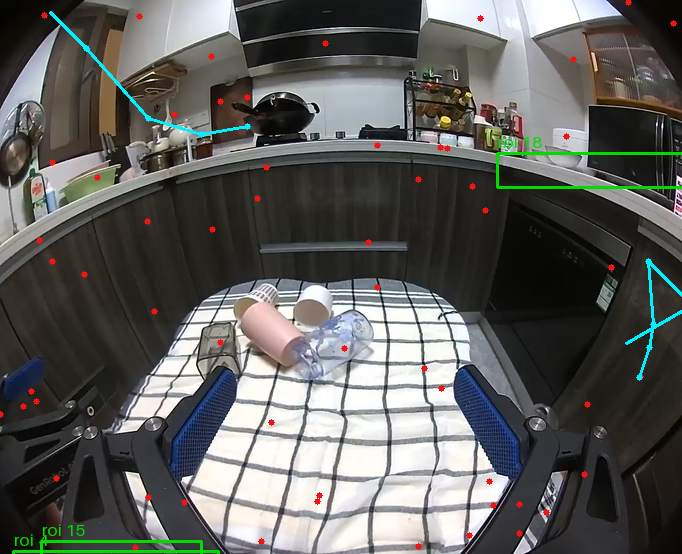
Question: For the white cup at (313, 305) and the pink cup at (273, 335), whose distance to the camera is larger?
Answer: The more distant is the white cup.

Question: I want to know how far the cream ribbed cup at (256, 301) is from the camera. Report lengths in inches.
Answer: The cream ribbed cup at (256, 301) sits about 18.2 inches away.

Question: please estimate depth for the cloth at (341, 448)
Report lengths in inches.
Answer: The depth is 11.2 inches.

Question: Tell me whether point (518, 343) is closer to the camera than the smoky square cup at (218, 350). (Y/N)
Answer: N

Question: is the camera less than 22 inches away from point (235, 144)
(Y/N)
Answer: N

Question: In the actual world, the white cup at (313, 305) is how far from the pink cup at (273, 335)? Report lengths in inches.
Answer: roughly 3.9 inches

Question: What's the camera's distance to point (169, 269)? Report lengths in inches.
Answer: Its depth is about 36.4 inches.

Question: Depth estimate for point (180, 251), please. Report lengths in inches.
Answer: Looks like 39.4 inches.

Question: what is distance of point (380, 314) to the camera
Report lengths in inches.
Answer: The camera is 20.7 inches from point (380, 314).

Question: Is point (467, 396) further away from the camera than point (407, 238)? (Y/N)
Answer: N

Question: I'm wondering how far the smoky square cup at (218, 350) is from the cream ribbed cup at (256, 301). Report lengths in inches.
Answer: About 4.8 inches apart.

